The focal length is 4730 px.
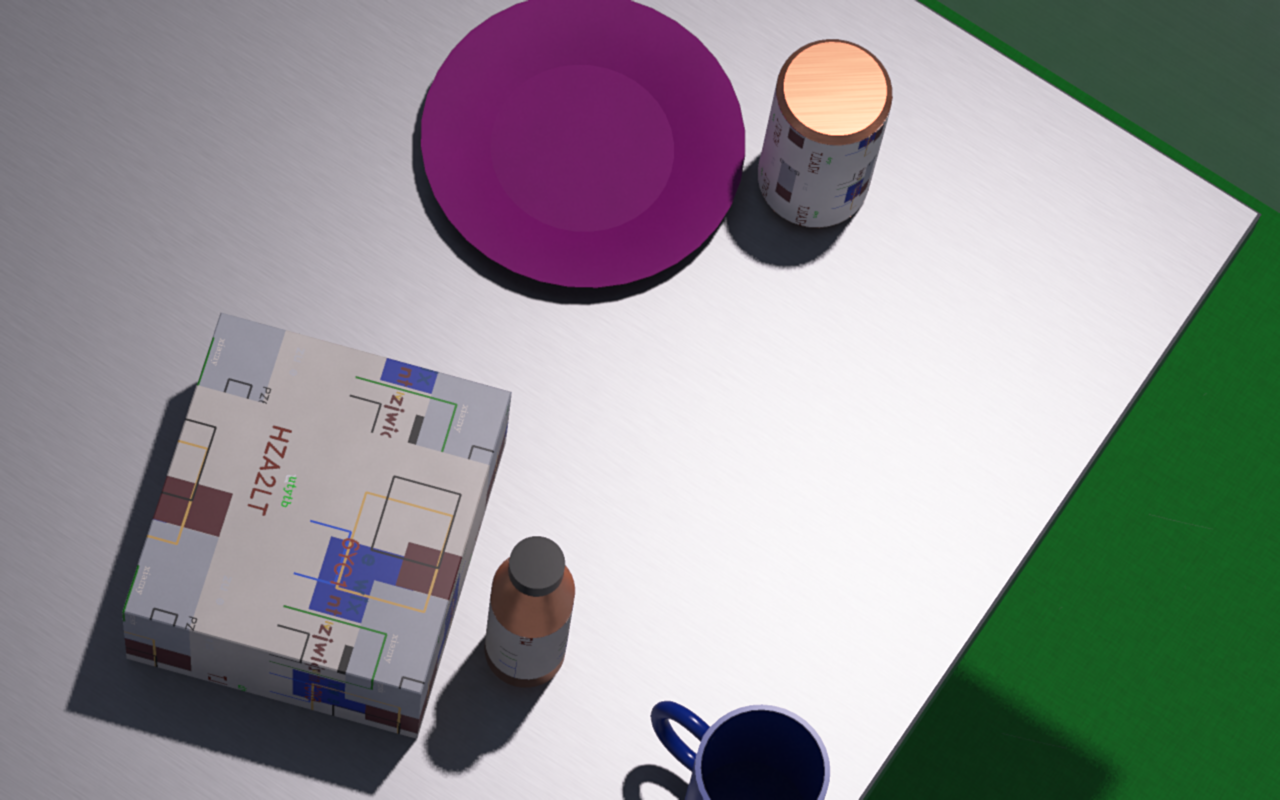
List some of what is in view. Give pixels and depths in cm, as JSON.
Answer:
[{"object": "mug", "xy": [747, 753], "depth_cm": 261.6}, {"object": "box", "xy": [316, 525], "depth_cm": 258.4}]

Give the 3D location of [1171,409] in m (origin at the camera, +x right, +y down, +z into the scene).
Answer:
(0.392, 0.007, 3.491)

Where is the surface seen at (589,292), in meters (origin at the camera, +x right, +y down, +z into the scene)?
(-0.029, -0.062, 2.734)

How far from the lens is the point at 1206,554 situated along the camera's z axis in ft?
11.320

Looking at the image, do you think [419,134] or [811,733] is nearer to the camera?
[811,733]

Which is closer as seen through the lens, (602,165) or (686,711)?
(686,711)

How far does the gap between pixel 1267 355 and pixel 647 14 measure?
0.884 meters

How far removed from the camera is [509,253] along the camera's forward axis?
2.723 meters

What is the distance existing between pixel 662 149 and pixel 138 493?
0.370 m

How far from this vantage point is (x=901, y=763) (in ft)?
11.070

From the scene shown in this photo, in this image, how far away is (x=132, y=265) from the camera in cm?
272.1

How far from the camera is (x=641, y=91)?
2780mm

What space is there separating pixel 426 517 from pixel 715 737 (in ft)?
0.655

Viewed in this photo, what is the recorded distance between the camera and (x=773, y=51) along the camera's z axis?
2800 mm

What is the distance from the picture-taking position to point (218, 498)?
8.486 feet

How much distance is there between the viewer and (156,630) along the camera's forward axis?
8.439 ft

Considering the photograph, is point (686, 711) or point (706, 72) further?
point (706, 72)

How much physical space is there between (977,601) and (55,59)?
0.624m
